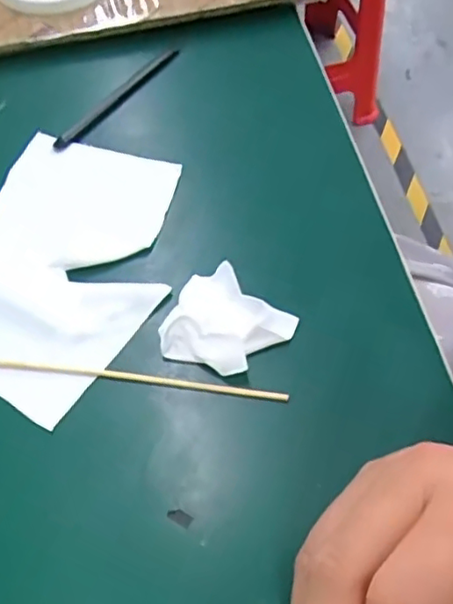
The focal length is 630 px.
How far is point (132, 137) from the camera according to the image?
0.43 meters

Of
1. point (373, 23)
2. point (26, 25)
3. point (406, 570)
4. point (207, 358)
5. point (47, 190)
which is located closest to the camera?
point (406, 570)

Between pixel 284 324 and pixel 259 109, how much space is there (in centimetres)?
19.8

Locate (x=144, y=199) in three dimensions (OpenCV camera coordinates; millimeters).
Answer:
(-43, -54, 330)

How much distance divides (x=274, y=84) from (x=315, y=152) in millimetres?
60

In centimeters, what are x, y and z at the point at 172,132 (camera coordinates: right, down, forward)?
(-3.7, -11.8, 43.5)

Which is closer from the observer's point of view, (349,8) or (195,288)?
(195,288)

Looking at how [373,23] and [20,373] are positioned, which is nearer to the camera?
[20,373]

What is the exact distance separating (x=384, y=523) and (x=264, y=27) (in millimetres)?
328

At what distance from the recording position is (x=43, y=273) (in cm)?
30.3

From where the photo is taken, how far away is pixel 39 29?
38.2 cm

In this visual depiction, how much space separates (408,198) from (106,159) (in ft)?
3.38

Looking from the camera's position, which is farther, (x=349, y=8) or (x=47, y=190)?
(x=349, y=8)

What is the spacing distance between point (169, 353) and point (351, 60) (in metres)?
1.12

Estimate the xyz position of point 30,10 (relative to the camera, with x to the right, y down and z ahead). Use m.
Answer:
(-0.120, -0.178, 0.387)

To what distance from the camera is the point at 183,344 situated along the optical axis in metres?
0.28

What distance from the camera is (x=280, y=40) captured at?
1.330 ft

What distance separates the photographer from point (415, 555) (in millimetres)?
161

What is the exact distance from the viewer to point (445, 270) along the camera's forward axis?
53.5 cm

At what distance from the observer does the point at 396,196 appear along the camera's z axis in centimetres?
125.9

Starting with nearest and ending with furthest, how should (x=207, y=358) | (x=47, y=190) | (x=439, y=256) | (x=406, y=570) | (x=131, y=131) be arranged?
(x=406, y=570), (x=207, y=358), (x=47, y=190), (x=131, y=131), (x=439, y=256)

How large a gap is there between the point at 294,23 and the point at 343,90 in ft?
3.19

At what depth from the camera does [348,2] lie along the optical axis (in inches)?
51.26
